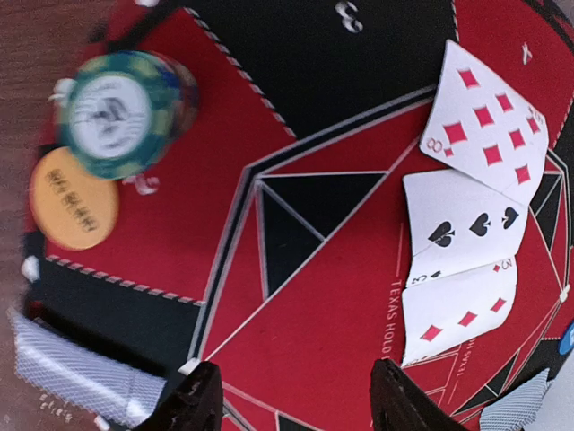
How far back is the surface at [453, 390] relative to the surface at [534, 89], as seen by the camera?
[A] 33 mm [B] 22 mm [C] 51 mm [D] 14 mm
Answer: C
Determine whether the orange chip seen at [74, 197] is positioned at a distance of less than 300 mm from the camera.
[A] No [B] Yes
Answer: B
Measure the surface at [201, 206] to the surface at [61, 308], straight line.
[A] 108 mm [B] 159 mm [C] 74 mm [D] 232 mm
Answer: A
What depth would a depth sensor at the camera report for the surface at [61, 308]?
[A] 135 mm [B] 88 mm
Answer: A
The surface at [262, 90] and the surface at [144, 367]: which of them is farther from the lens?
[A] the surface at [262, 90] [B] the surface at [144, 367]
Answer: B
